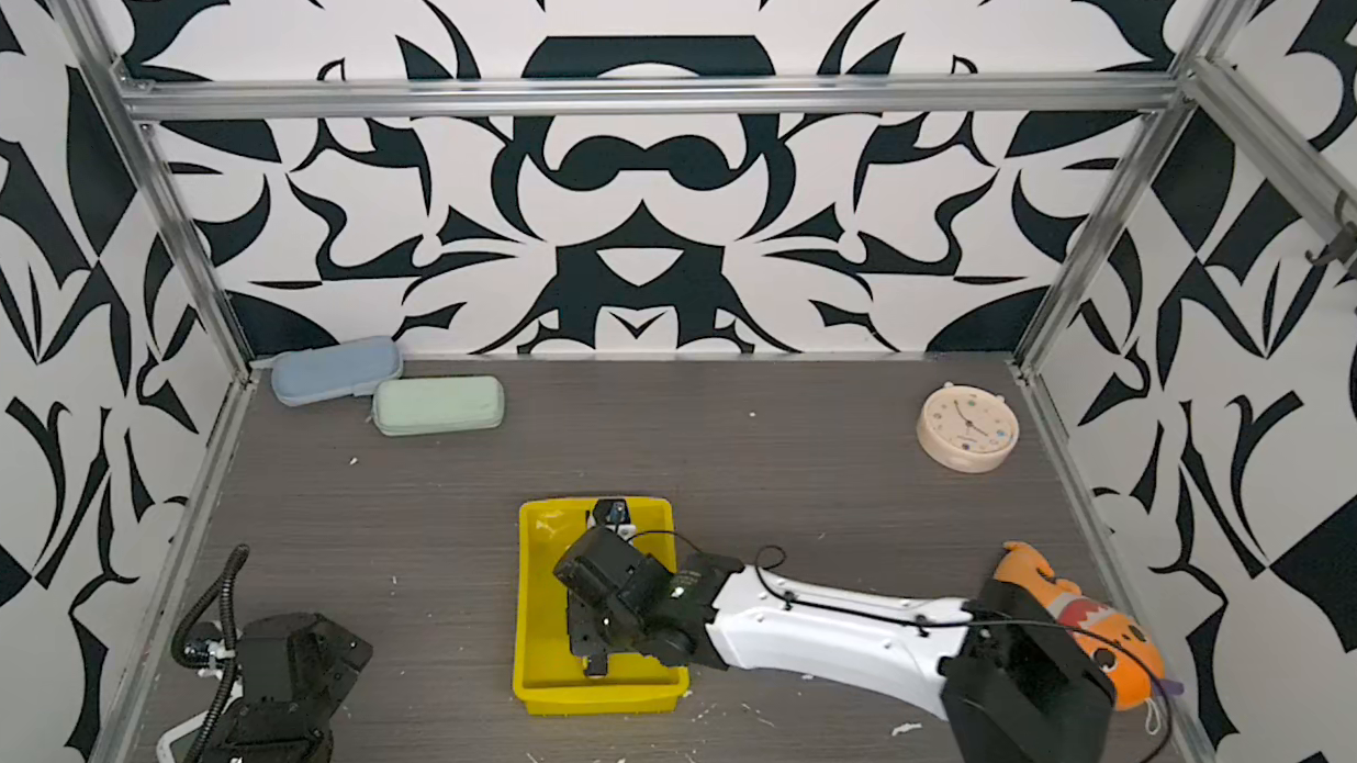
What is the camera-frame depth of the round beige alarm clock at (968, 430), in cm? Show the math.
Edge pixels: (917, 421), (1019, 438)
True span ≈ 13.6 cm
Span in pixels = sqrt((1019 - 917)^2 + (438 - 421)^2) = 103 px
Focal length ≈ 830 px
Distance = focal length * true span / span in pixels = 830 * 13.6 / 103 = 109.6 cm
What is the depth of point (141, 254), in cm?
104.5
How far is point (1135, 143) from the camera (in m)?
1.002
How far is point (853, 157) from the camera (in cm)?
104.5
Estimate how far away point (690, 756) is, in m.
0.868
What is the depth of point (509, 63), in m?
0.942
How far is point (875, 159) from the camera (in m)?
1.047
